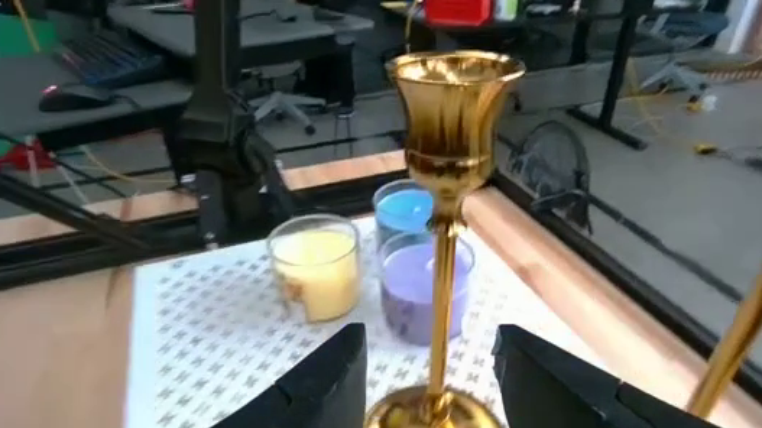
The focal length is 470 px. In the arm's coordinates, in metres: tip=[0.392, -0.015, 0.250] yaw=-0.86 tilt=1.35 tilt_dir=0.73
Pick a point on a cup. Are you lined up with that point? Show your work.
Cup: pixel (457, 87)
Where the gripper would land, going straight down: below the picture
Error right in the picture ≈ 0.007 m
Error up in the picture ≈ 0.026 m
Picture right, in the arm's axes = (cos(yaw), sin(yaw)) = (cos(-0.86), sin(-0.86)) = (0.652, -0.758)
Picture up, in the arm's axes = (-sin(yaw), cos(yaw)) = (0.758, 0.652)
Move = error right × picture right + error up × picture up = 0.007 × (0.652, -0.758) + 0.026 × (0.758, 0.652) = (0.024, 0.012) m
New position = tip + move = (0.392, -0.015) + (0.024, 0.012) = (0.416, -0.003) m
Length of the move = √(0.024² + 0.012²) = 0.027 m
Lined up (within 0.02 m)? 0.027 ≥ 0.02, so no
